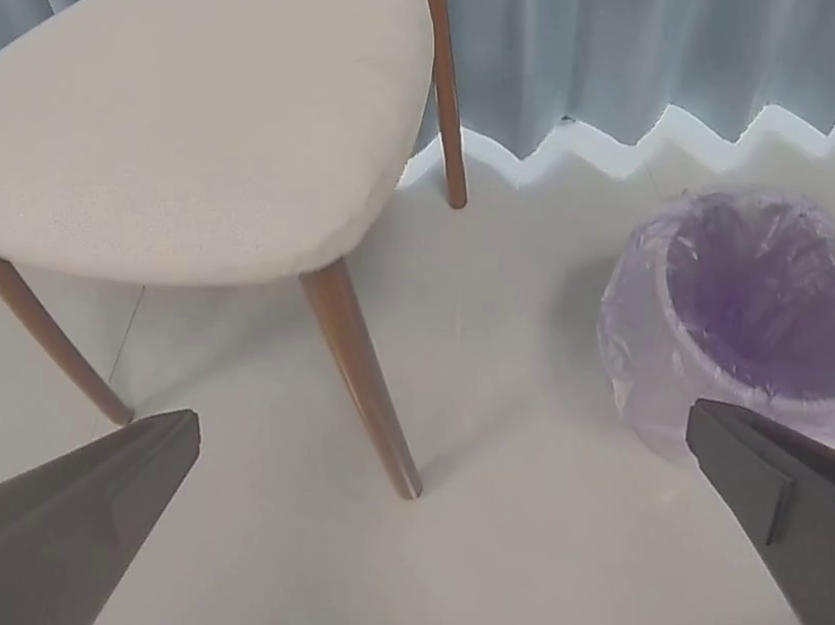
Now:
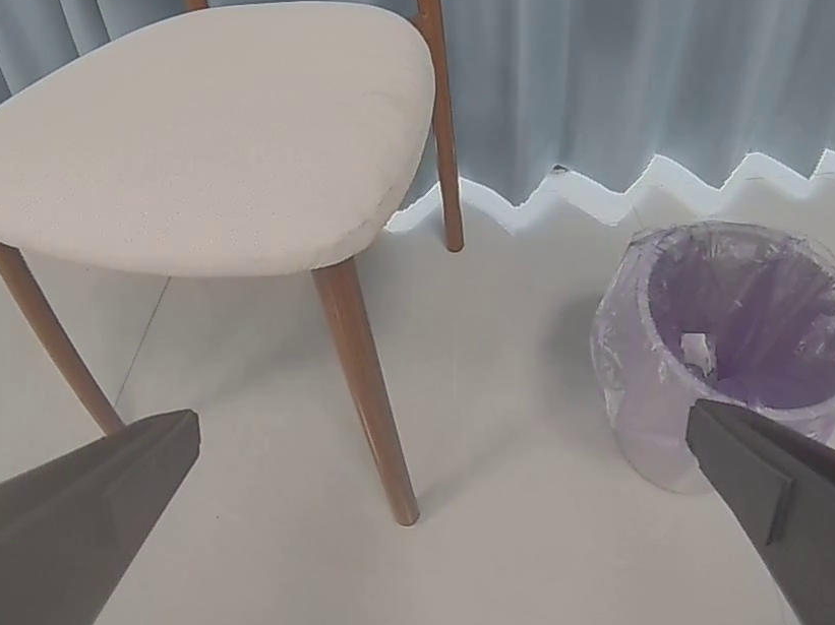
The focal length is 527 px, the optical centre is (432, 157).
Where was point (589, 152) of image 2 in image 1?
[599, 103]
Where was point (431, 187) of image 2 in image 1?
[432, 139]
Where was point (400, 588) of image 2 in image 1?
[403, 565]
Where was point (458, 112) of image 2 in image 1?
[459, 60]
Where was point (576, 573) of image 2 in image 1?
[581, 550]
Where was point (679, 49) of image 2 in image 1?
out of view
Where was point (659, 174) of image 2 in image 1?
[672, 126]
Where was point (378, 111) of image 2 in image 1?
[369, 81]
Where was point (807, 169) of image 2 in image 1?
[826, 125]
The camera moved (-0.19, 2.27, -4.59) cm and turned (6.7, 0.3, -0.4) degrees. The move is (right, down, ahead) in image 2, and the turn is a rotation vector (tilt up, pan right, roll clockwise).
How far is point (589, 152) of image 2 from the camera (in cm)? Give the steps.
Same point in image 1: (599, 103)
Lens distortion: small
With the camera's turn undone = (599, 103) rotated by (-6.7, -0.3, 0.4) degrees = (595, 166)
Parallax in y = 166 - 152 = 14 px
Pixels from centre = 166 - 157 = 9 px
Depth = (focal length * move down - pixels from centre * move ahead) / parallax = (527 * 2.27 - 9 * (-4.59)) / 14 = (1196.29 - (-41.31)) / 14 = 1237.6 / 14 = 88.4 cm
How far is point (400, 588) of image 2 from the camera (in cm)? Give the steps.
Same point in image 1: (403, 565)
Lens distortion: too large to triangulate
Depth ≈ 44.8 cm
